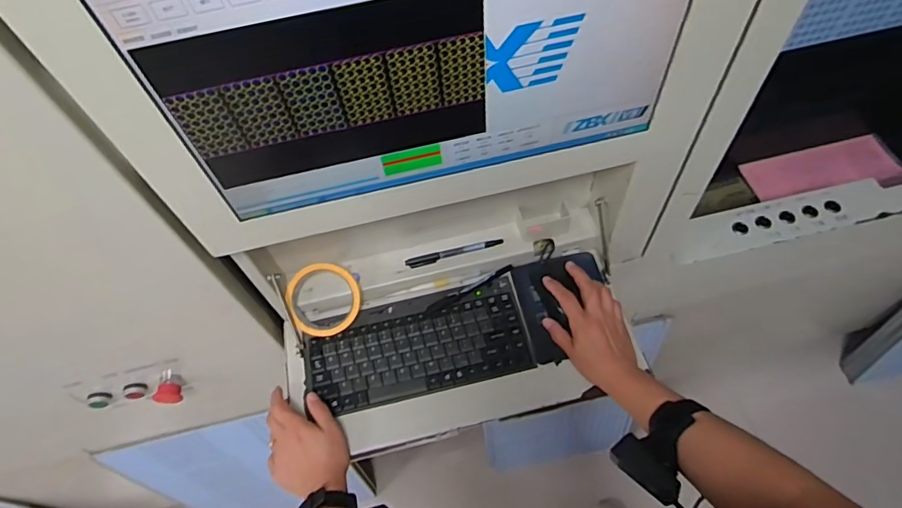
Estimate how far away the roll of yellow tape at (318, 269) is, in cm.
69.4
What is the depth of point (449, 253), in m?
0.711
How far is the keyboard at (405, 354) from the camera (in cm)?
68.7
